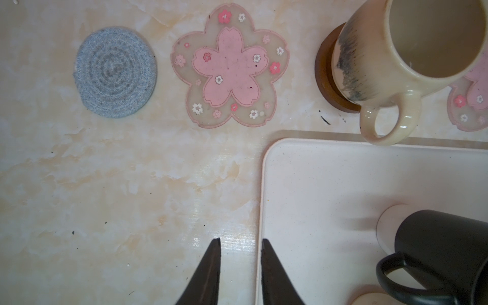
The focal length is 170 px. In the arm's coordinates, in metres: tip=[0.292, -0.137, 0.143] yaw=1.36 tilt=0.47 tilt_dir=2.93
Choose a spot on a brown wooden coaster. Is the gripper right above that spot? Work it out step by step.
Brown wooden coaster: at (324, 78)
Going straight down, the gripper lands at: (238, 191)
Offset right in the picture ~ 0.109 m
Offset up in the picture ~ 0.136 m
Picture right, in the arm's axes = (cos(yaw), sin(yaw)) = (cos(1.36), sin(1.36)) = (0.209, 0.978)
Picture up, in the arm's axes = (-sin(yaw), cos(yaw)) = (-0.978, 0.209)
Move = offset right * picture right + offset up * picture up = 0.109 * (0.209, 0.978) + 0.136 * (-0.978, 0.209) = (-0.110, 0.135) m
New position = tip + move = (0.292, -0.137) + (-0.110, 0.135) = (0.182, -0.002) m
Distance to move = sqrt((-0.110)**2 + 0.135**2) = 0.174 m
Lined up (within 0.02 m)? 0.174 >= 0.02, so no
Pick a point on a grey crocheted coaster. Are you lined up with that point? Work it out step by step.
Grey crocheted coaster: at (114, 74)
Going straight down, the gripper lands at: (238, 191)
Offset right in the picture ~ -0.160 m
Offset up in the picture ~ 0.142 m
Picture right, in the arm's axes = (cos(yaw), sin(yaw)) = (cos(1.36), sin(1.36)) = (0.209, 0.978)
Picture up, in the arm's axes = (-sin(yaw), cos(yaw)) = (-0.978, 0.209)
Move = offset right * picture right + offset up * picture up = -0.160 * (0.209, 0.978) + 0.142 * (-0.978, 0.209) = (-0.172, -0.127) m
New position = tip + move = (0.292, -0.137) + (-0.172, -0.127) = (0.120, -0.264) m
Distance to move = sqrt((-0.172)**2 + (-0.127)**2) = 0.214 m
Lined up (within 0.02 m)? 0.214 >= 0.02, so no
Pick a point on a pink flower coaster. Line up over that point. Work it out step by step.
Pink flower coaster: at (231, 60)
Going straight down, the gripper lands at: (238, 191)
Offset right in the picture ~ -0.010 m
Offset up in the picture ~ 0.161 m
Picture right, in the arm's axes = (cos(yaw), sin(yaw)) = (cos(1.36), sin(1.36)) = (0.209, 0.978)
Picture up, in the arm's axes = (-sin(yaw), cos(yaw)) = (-0.978, 0.209)
Move = offset right * picture right + offset up * picture up = -0.010 * (0.209, 0.978) + 0.161 * (-0.978, 0.209) = (-0.160, 0.024) m
New position = tip + move = (0.292, -0.137) + (-0.160, 0.024) = (0.132, -0.113) m
Distance to move = sqrt((-0.160)**2 + 0.024**2) = 0.162 m
Lined up already (within 0.02 m)? 0.162 >= 0.02, so no
